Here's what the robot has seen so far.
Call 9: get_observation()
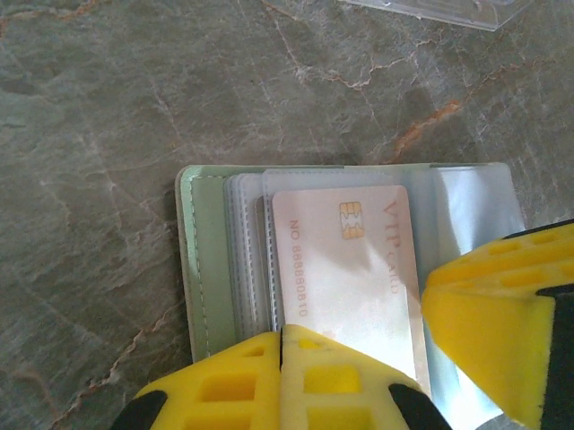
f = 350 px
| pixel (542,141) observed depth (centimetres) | 20.2 |
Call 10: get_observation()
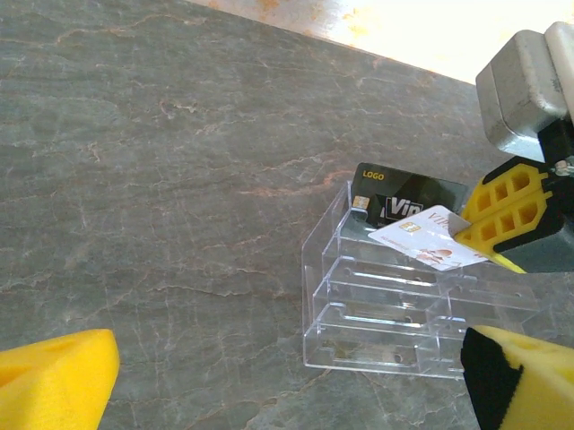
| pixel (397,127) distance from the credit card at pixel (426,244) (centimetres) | 27.3 |
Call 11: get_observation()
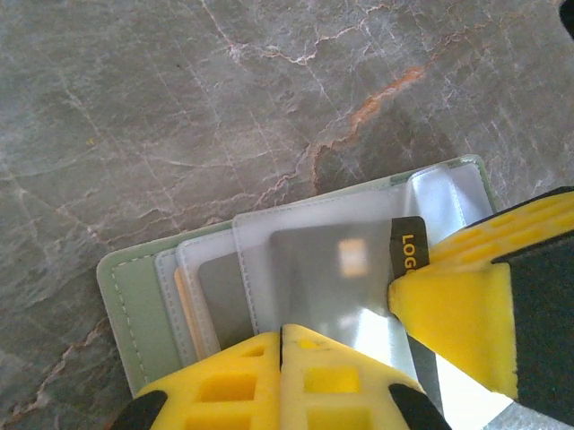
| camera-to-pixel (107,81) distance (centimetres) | 9.5 |
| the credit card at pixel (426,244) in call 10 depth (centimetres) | 23.3 |
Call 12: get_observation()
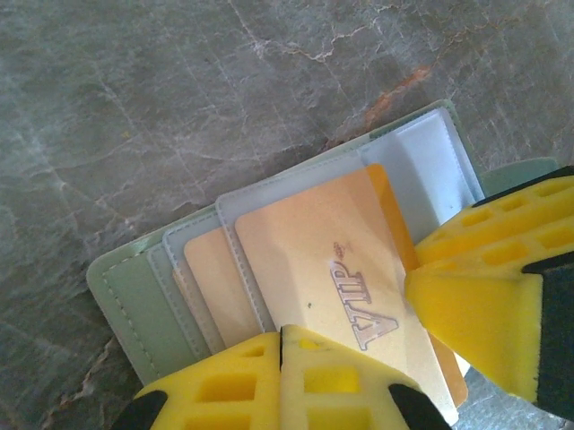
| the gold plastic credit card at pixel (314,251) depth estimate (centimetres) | 10.4 |
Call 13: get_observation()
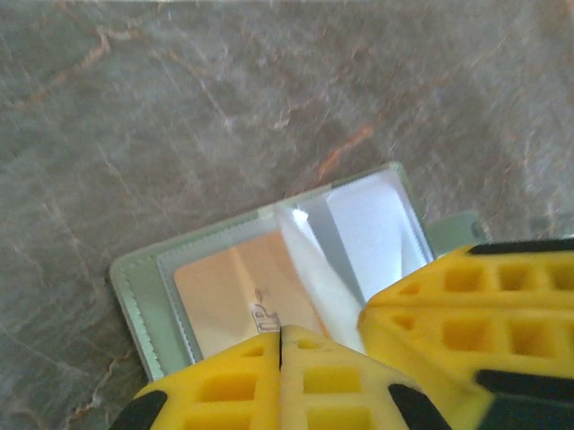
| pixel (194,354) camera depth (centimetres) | 11.8 |
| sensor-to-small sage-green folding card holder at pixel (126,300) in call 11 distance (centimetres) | 8.8 |
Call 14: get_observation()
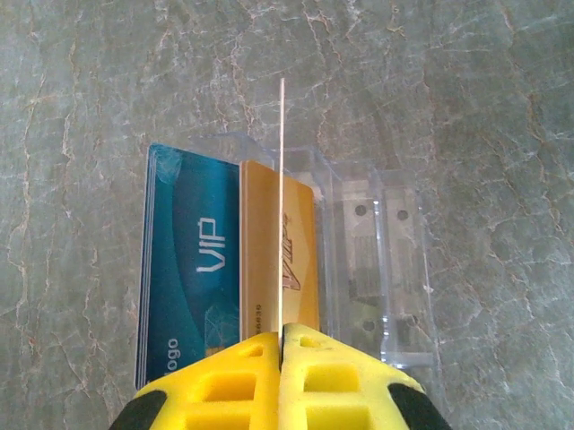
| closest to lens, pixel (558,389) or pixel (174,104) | pixel (558,389) |
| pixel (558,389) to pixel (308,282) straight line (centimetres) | 14.3 |
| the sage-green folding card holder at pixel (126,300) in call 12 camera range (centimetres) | 8.6 |
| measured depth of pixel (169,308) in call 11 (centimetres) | 9.2 |
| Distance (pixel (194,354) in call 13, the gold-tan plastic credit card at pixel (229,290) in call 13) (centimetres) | 2.4 |
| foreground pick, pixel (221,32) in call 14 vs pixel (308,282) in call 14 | pixel (308,282) in call 14 |
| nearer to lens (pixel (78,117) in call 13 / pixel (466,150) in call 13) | pixel (78,117) in call 13 |
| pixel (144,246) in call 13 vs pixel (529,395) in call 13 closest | pixel (529,395) in call 13 |
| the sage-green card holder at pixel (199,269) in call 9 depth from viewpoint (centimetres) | 9.5 |
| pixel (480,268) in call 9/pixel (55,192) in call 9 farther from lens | pixel (480,268) in call 9 |
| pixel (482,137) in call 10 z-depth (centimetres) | 51.1 |
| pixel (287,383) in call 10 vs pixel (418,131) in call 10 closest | pixel (287,383) in call 10 |
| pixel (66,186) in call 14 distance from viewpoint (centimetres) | 27.3 |
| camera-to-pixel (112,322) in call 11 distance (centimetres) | 8.7 |
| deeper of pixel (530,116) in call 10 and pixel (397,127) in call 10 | pixel (397,127) in call 10 |
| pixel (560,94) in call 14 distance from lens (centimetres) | 20.7 |
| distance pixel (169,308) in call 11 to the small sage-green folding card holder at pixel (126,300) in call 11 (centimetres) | 1.1 |
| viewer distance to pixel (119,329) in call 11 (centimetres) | 8.7 |
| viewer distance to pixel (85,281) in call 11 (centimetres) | 8.6 |
